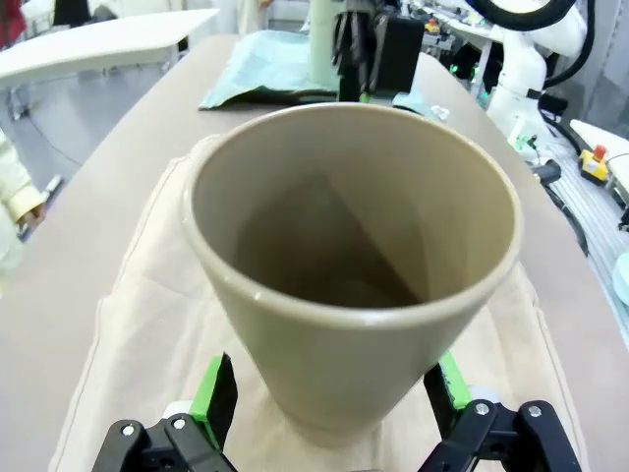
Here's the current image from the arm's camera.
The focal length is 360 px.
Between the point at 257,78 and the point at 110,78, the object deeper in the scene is the point at 110,78.
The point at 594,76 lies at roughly 2.41 m from the camera.
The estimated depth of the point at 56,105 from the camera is 2.39 m.
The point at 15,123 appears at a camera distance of 2.17 m.
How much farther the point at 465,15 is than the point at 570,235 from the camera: 1.52 m.
